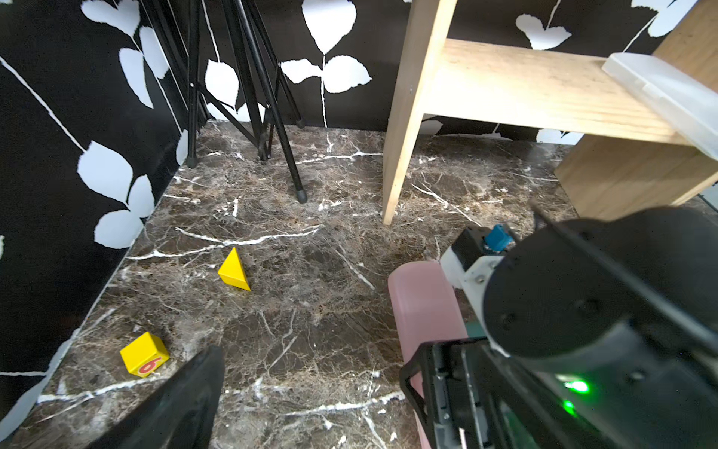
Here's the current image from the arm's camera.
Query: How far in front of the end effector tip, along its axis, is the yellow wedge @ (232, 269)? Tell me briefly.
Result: Still 0.213 m.
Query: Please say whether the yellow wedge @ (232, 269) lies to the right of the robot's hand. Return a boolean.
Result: false
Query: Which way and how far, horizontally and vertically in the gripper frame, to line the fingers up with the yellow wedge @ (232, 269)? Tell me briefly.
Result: You'd move 0.163 m left and 0.124 m down.
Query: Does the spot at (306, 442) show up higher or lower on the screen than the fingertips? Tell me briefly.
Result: In the shot, the spot at (306, 442) appears lower than the fingertips.
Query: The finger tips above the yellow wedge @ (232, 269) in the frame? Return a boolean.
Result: False.
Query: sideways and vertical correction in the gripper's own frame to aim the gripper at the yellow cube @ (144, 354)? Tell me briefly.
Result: You'd move 0.226 m left and 0.159 m down.
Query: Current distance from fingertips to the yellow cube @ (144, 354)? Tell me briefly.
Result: approx 0.301 m
